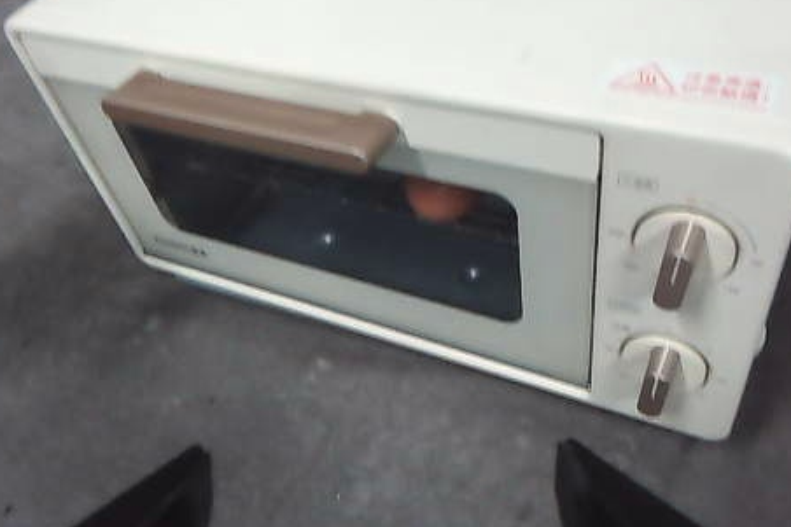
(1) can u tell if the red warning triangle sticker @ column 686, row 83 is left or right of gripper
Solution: right
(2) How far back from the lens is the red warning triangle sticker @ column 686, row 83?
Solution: around 270 millimetres
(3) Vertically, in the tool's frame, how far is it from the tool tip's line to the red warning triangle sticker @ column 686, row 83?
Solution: up by 37 millimetres
